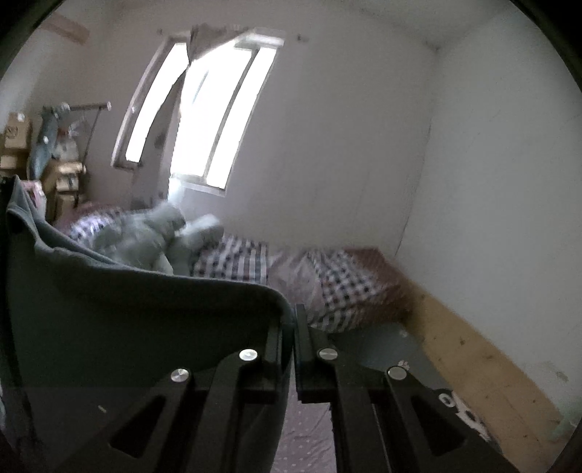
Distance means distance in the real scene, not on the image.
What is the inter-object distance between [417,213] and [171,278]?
1.438m

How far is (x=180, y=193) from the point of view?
4.145ft

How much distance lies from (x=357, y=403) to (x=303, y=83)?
5.061 feet

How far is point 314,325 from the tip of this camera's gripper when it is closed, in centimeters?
85.9

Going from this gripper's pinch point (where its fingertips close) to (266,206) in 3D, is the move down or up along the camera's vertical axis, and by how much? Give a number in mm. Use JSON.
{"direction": "up", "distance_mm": 308}

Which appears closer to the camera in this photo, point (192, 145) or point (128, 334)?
point (128, 334)

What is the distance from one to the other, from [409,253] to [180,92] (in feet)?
5.774

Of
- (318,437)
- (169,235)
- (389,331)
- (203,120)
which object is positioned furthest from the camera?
(203,120)

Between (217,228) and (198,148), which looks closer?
(217,228)

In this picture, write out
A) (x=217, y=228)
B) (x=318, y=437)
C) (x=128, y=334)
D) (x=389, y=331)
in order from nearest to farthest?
(x=128, y=334) < (x=318, y=437) < (x=389, y=331) < (x=217, y=228)

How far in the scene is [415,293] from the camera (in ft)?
3.267

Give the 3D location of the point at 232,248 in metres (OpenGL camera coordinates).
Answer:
(-0.262, 0.019, -1.069)

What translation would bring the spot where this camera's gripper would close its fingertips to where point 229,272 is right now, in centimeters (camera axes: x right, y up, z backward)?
(-24.0, -4.8, -79.0)

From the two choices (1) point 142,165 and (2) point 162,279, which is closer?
(2) point 162,279

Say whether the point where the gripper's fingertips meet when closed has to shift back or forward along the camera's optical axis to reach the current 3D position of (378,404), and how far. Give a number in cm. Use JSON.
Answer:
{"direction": "back", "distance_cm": 6.8}

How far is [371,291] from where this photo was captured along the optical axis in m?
0.936

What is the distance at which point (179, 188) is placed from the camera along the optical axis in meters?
1.255

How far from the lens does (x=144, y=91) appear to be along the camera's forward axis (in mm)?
1098

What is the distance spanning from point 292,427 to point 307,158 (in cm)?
129.4

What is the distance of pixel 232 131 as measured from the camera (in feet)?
4.239

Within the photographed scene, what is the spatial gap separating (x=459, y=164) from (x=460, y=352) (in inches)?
37.07

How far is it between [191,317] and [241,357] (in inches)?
2.61

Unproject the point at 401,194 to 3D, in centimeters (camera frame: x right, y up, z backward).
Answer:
(74.8, 37.5, -130.1)

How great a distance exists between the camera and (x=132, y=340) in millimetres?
115

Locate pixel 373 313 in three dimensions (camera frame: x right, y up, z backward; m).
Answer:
(0.396, -0.281, -0.951)

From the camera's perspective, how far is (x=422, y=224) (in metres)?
1.155

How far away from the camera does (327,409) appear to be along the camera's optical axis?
1.969 feet
